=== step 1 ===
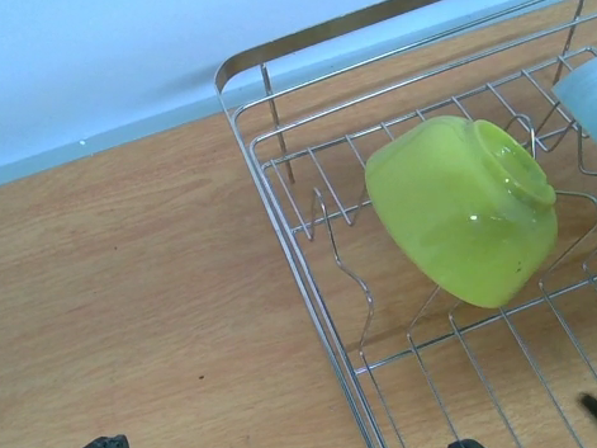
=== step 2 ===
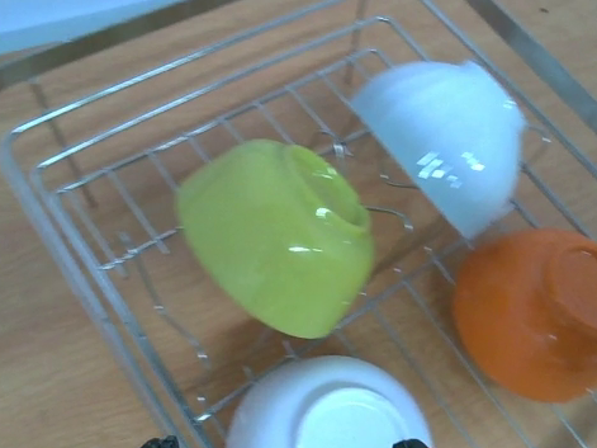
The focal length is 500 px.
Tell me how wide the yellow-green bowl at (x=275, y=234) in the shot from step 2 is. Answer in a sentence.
To fit around the yellow-green bowl at (x=275, y=234) in the shot from step 2, the fingers should spread 9.9 cm.
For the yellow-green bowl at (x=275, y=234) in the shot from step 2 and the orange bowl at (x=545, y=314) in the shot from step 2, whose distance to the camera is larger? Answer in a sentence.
Of the yellow-green bowl at (x=275, y=234) in the shot from step 2 and the orange bowl at (x=545, y=314) in the shot from step 2, the one sitting further away is the orange bowl.
